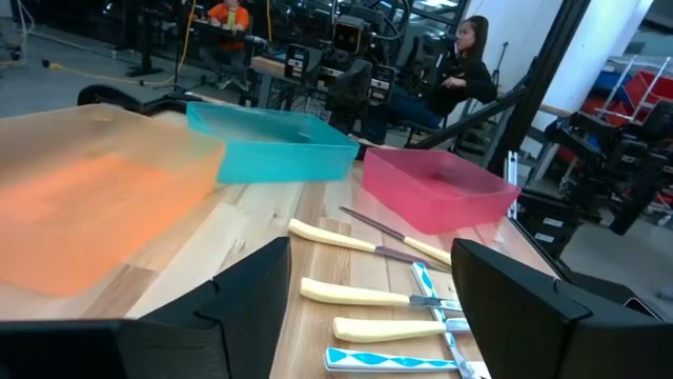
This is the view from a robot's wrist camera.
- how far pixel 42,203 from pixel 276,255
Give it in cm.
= 37.4
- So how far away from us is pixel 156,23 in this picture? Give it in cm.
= 405.8
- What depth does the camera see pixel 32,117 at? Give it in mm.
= 361
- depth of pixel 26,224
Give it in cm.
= 22.5
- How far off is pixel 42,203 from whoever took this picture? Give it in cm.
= 33.7
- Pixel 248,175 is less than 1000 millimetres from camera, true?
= Yep.
